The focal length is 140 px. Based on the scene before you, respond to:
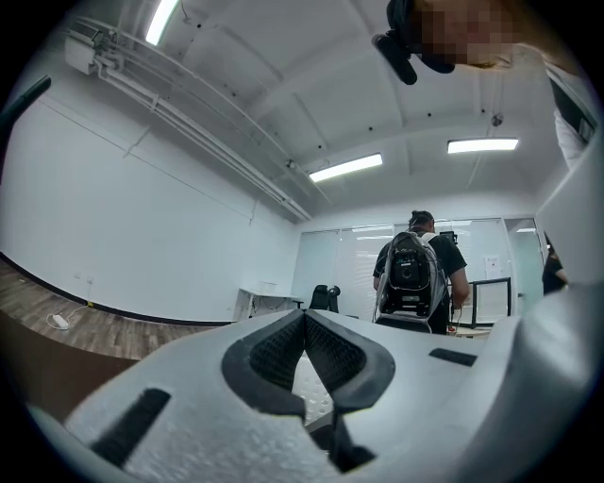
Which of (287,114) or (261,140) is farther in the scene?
(261,140)

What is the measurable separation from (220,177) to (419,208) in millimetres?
3750

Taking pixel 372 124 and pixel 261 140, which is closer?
pixel 372 124

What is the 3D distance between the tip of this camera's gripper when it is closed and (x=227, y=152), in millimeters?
2458

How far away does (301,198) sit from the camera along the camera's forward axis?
3659 mm

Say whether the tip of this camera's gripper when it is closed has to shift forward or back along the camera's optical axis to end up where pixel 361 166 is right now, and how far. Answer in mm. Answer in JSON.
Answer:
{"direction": "forward", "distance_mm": 1755}

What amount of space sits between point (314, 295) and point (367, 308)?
99.9 cm

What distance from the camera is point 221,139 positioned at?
2.080 metres

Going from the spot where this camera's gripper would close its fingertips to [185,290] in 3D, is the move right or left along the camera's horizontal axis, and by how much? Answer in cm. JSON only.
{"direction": "left", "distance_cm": 176.3}

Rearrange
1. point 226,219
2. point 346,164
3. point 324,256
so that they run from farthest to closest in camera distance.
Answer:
point 324,256 → point 226,219 → point 346,164

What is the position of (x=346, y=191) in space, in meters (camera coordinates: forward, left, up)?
(3.275, -1.110, 1.192)

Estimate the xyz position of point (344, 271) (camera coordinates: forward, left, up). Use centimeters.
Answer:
(267.5, -85.2, -59.8)

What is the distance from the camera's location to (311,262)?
3178 mm

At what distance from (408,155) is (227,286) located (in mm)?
4132

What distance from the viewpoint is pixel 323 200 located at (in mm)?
3607

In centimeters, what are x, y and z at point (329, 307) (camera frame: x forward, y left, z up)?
(220.0, -47.2, -110.1)

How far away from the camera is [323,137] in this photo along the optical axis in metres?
2.370

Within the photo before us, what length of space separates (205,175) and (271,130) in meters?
1.559

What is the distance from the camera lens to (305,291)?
3.015m

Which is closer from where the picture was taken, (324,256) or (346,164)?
(346,164)

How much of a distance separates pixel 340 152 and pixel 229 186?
2.171 m

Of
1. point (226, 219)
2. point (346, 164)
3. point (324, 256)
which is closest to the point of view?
point (346, 164)

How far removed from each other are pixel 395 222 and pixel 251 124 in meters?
3.356

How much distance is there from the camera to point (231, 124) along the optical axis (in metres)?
1.952

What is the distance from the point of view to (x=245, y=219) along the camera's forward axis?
2680 millimetres

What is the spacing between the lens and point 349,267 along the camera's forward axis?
2.641 m

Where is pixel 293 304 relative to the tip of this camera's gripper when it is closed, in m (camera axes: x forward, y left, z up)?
(2.846, 0.168, -1.343)
